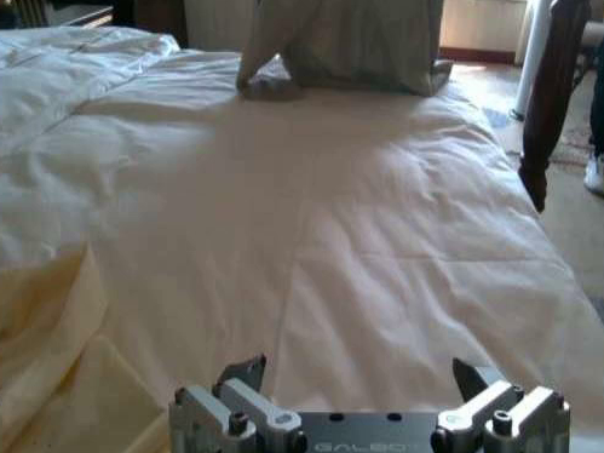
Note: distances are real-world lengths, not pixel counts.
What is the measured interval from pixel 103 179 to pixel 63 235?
0.139 meters

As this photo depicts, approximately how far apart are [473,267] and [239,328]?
0.336 m

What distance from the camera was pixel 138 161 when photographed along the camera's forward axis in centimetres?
81.1

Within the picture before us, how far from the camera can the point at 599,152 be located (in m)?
1.981

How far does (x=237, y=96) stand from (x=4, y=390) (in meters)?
0.832

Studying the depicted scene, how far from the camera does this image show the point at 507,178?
0.738 meters

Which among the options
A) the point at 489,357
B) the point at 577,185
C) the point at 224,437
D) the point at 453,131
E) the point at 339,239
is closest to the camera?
the point at 224,437

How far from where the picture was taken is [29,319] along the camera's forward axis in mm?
514

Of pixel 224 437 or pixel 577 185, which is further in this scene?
pixel 577 185

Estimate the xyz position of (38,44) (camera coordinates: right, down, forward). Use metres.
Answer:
(-0.782, -0.407, 1.251)

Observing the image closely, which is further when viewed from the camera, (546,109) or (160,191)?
(546,109)

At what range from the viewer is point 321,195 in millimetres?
699

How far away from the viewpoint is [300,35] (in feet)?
3.679

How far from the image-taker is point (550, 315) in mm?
483

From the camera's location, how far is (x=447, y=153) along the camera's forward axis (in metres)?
0.823

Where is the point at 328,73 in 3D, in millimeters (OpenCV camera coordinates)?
(80, -329, 1132)

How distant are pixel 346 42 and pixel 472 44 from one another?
127.63 inches

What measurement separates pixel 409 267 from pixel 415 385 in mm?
167

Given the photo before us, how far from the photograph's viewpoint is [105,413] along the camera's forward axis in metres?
0.372

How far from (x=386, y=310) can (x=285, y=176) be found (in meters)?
0.335

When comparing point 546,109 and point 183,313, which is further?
point 546,109

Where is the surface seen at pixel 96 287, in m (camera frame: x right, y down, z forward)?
(-0.252, 0.057, 0.506)

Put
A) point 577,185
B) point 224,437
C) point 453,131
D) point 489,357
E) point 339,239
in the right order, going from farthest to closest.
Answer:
point 577,185 > point 453,131 > point 339,239 > point 489,357 > point 224,437
